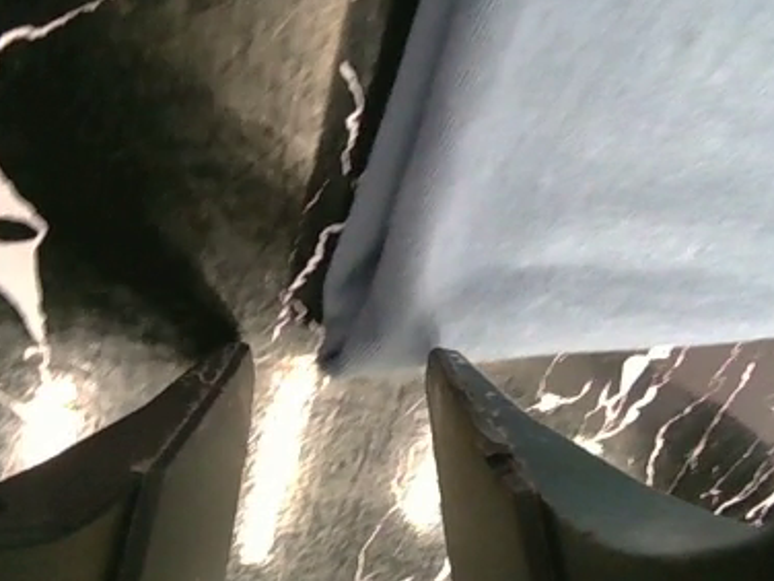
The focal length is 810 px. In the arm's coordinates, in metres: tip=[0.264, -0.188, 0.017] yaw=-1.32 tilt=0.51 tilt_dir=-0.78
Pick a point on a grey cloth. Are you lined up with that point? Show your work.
Grey cloth: at (694, 114)
Going straight down, the gripper lands at: (316, 346)
Offset right in the image ≈ 0.072 m
Offset up in the image ≈ 0.040 m
Image right, in the arm's axes = (cos(yaw), sin(yaw)) = (cos(-1.32), sin(-1.32)) = (0.248, -0.969)
Image up, in the arm's axes = (-sin(yaw), cos(yaw)) = (0.969, 0.248)
Move = offset right × image right + offset up × image up = 0.072 × (0.248, -0.969) + 0.040 × (0.969, 0.248) = (0.057, -0.060) m
Goal = tip + move = (0.264, -0.188) + (0.057, -0.060) = (0.321, -0.248) m
Distance to move = √(0.057² + (-0.060)²) = 0.083 m
Lined up (within 0.02 m)? 0.083 ≥ 0.02, so no
